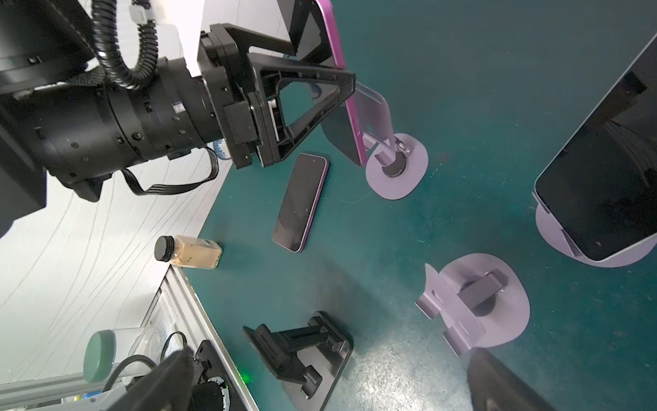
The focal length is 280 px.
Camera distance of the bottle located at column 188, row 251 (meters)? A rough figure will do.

0.51 m

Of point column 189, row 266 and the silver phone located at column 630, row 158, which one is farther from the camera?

Point column 189, row 266

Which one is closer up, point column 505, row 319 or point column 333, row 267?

Point column 505, row 319

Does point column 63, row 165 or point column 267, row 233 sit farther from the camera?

Point column 267, row 233

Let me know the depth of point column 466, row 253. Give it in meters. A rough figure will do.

0.31 m

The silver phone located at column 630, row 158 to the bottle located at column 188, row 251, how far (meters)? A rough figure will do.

0.56 m

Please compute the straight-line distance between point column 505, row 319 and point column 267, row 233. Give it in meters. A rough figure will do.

0.36 m

